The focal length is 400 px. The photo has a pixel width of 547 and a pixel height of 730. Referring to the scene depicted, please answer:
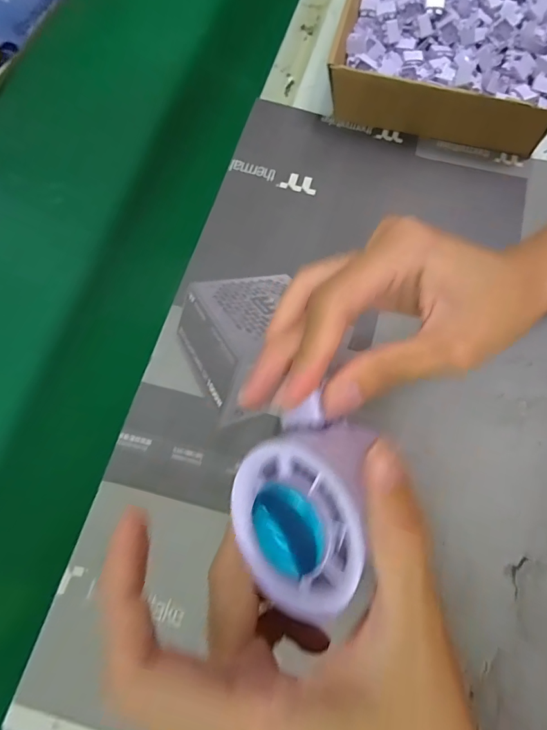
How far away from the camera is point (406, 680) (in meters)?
0.150

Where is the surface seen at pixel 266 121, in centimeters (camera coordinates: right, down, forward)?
(-0.8, -24.1, 36.0)

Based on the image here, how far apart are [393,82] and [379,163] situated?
74 millimetres

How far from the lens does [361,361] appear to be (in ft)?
0.555

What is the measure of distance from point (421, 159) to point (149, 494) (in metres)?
0.359

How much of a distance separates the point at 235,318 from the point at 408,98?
24.5 cm

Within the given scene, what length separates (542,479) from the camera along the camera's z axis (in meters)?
0.291

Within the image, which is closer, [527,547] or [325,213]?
[527,547]

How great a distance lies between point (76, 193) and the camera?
0.610 m

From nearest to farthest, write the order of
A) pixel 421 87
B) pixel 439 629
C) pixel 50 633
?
pixel 439 629, pixel 421 87, pixel 50 633

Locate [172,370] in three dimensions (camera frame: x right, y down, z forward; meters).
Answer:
(-0.074, -0.005, 0.352)

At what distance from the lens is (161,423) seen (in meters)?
0.351

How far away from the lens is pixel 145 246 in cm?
71.9

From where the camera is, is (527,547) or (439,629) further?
(527,547)

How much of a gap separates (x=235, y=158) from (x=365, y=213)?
135 mm

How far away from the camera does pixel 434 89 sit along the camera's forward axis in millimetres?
275

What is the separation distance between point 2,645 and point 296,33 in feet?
3.275

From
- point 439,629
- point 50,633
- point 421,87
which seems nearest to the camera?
point 439,629

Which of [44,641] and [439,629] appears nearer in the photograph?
[439,629]

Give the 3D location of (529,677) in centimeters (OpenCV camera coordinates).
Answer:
(16.6, 18.9, 28.5)

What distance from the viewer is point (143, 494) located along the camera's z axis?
0.350m

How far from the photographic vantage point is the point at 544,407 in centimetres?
29.1

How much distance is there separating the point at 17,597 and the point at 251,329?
0.752 meters
